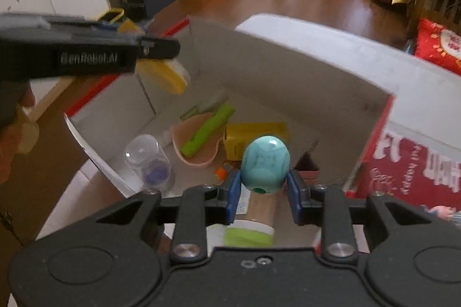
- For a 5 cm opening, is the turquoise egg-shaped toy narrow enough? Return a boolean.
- True
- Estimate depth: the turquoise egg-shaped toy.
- Roughly 13 cm from the viewpoint.
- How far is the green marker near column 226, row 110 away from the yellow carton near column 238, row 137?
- approx 5 cm
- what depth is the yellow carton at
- Maybe 28 cm.
